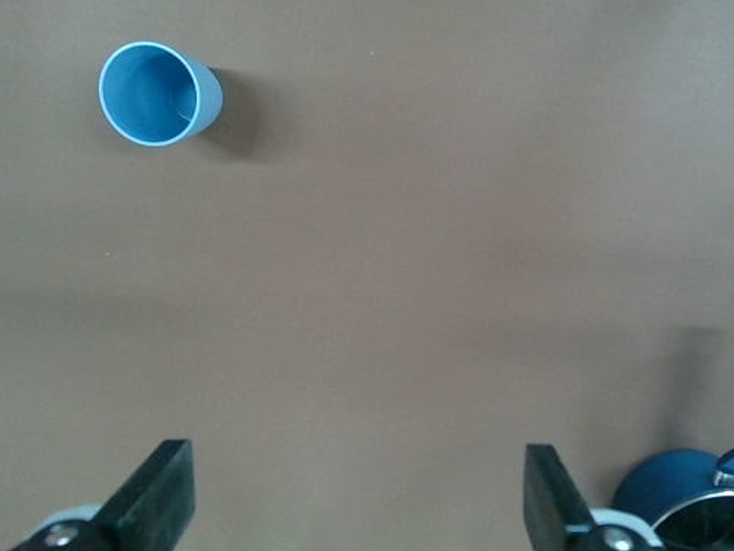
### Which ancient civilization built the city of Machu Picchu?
Machu Picchu was built by the Inca in the 15th century.

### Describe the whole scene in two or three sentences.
A mostly empty, plain brownish-grey surface is seen from above, with a light blue cup near the upper left. A dark blue container with a metal rim is partly in view at the lower right. Two dark gripper fingers reach in from the bottom edge.

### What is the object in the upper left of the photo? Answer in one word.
Cup

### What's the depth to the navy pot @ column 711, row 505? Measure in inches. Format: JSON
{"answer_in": 21.6}

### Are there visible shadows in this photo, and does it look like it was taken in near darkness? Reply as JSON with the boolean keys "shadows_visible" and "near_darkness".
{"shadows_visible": true, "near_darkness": false}

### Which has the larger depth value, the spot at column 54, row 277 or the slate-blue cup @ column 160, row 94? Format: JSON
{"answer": "spot at column 54, row 277"}

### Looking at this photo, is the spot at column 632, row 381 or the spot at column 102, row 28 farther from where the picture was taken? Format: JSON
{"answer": "spot at column 632, row 381"}

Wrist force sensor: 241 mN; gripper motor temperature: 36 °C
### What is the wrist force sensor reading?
The wrist force sensor reads 241 mN.

